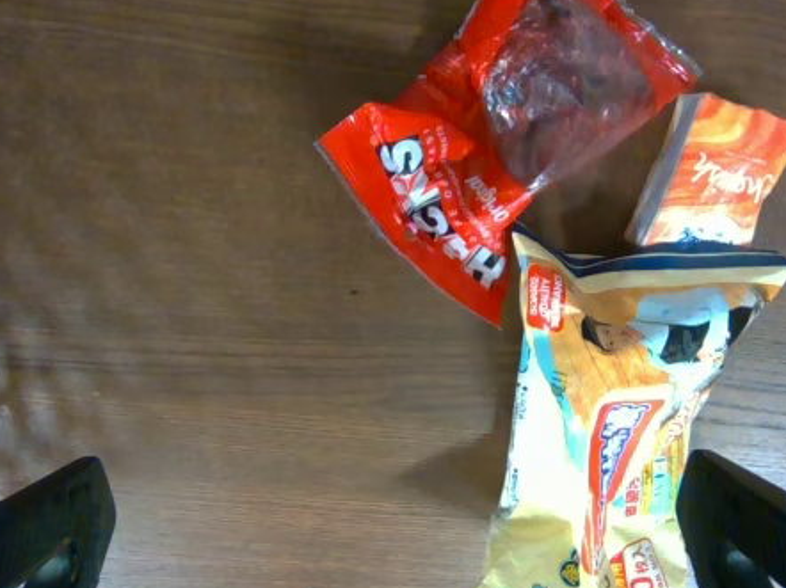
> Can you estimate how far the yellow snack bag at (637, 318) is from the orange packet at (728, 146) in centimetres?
8.9 cm
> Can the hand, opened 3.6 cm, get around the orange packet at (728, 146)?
No
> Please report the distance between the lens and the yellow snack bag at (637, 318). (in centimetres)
24.6 cm
